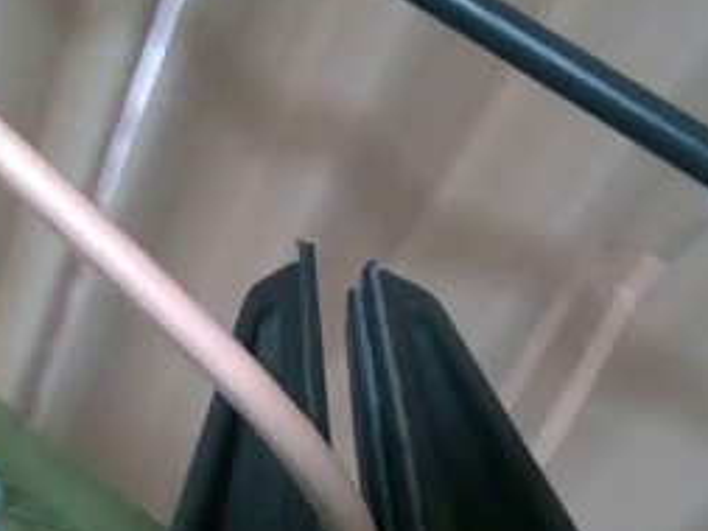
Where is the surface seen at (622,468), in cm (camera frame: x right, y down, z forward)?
(22.9, 17.5, 78.8)

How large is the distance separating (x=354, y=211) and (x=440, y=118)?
0.117 m

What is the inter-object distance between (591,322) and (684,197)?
12.8 centimetres

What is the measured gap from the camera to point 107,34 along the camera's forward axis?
2.558 ft

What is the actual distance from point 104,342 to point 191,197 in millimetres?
222

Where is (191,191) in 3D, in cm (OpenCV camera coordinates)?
(-15.0, -6.7, 83.5)

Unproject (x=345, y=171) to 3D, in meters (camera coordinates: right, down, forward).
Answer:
(-0.008, -0.077, 0.773)

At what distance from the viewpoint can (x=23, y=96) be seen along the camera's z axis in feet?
2.781

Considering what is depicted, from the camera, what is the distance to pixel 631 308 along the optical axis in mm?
728

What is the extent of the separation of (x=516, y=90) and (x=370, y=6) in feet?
0.411

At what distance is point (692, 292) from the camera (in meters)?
0.702

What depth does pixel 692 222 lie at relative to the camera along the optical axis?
2.236 feet

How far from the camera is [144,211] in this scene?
86.0cm

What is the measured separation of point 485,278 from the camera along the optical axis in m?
0.768

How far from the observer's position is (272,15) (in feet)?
2.385

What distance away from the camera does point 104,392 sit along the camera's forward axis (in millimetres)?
996

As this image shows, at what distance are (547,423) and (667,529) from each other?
0.451 feet

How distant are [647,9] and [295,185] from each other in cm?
31.2
